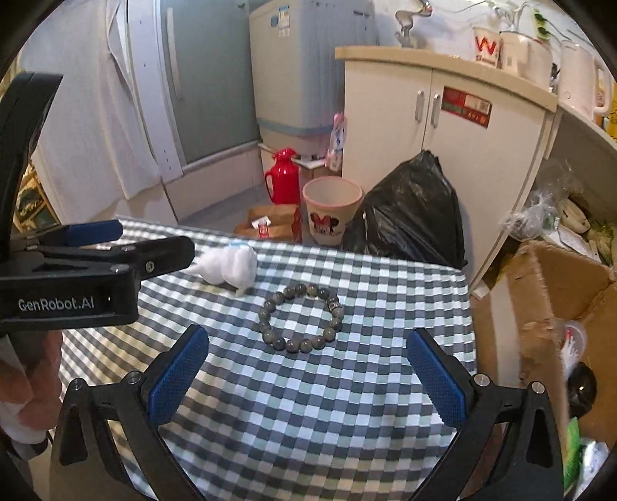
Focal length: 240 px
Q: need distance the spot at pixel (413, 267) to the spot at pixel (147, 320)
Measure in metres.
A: 0.300
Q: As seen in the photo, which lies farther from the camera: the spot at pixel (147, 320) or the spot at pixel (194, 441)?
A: spot at pixel (147, 320)
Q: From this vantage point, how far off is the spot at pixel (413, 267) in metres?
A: 0.247
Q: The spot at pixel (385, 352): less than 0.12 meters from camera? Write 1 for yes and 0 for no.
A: 0
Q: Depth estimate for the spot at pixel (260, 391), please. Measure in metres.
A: 0.168
